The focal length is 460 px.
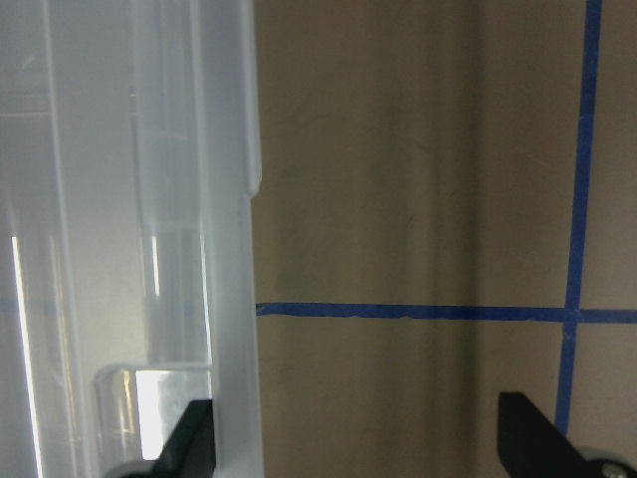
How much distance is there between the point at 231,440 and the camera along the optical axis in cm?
16.4

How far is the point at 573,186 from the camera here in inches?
12.19

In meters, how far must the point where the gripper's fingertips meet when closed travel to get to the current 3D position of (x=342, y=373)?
0.175

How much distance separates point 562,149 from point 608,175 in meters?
0.036

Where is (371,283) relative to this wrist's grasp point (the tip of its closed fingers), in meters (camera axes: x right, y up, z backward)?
(0.024, 0.027, -0.162)

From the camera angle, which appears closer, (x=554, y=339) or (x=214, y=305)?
(x=214, y=305)

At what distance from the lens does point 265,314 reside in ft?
1.072

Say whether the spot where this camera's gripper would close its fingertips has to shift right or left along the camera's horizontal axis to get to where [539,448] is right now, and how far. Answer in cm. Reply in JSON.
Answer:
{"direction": "right", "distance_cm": 4.4}

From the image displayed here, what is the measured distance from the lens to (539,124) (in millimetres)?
305

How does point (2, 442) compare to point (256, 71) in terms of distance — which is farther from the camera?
point (2, 442)

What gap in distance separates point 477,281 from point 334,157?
0.129m

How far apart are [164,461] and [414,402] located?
25.3cm

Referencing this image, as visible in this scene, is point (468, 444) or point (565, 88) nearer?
point (565, 88)

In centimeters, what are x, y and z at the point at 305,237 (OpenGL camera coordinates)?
(-1.1, 0.1, -31.9)

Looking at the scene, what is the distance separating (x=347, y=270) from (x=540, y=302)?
13.5 cm

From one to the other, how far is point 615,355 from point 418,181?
18.5 centimetres

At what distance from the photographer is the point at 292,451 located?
33.9 centimetres

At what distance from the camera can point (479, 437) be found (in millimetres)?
334

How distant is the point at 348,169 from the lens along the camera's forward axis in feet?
1.026

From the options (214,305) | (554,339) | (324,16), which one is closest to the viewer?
(214,305)

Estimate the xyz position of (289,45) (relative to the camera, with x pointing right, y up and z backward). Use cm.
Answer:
(-2.1, 12.7, -30.4)

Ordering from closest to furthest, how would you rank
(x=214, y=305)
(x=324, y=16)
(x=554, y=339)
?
(x=214, y=305) → (x=324, y=16) → (x=554, y=339)

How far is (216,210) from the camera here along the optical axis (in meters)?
0.165

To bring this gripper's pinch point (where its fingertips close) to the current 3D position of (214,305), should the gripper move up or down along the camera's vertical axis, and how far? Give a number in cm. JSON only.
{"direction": "up", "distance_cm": 3.4}

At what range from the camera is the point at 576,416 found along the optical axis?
0.330m

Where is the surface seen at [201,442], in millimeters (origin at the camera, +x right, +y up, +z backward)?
(-33, -57, -129)

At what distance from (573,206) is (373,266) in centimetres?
14.0
